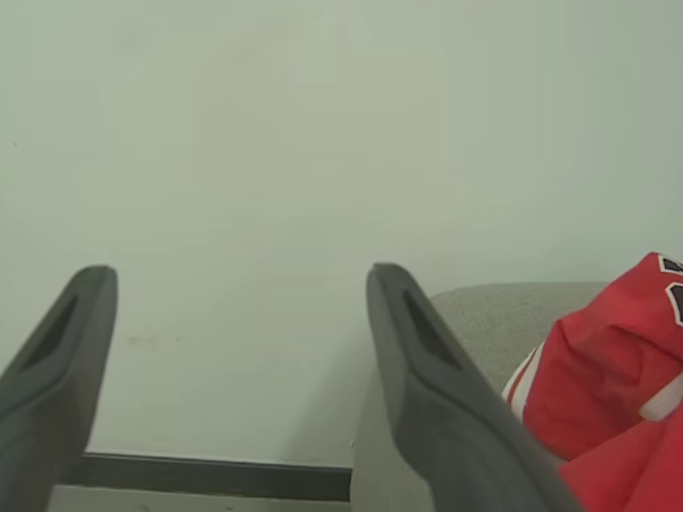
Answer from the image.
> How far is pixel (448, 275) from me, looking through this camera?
I'd estimate 62.1 centimetres.
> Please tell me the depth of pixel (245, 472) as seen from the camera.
Depth: 71.1 centimetres.
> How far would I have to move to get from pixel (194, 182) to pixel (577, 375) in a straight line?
About 37.0 centimetres apart.
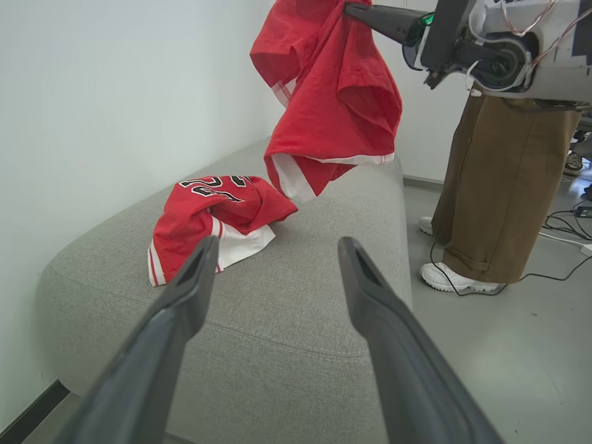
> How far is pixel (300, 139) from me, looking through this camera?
I'd estimate 31.0 centimetres.
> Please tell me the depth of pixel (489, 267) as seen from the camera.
Depth: 87.3 centimetres.
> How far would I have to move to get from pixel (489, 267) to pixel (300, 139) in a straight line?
About 81.3 centimetres apart.
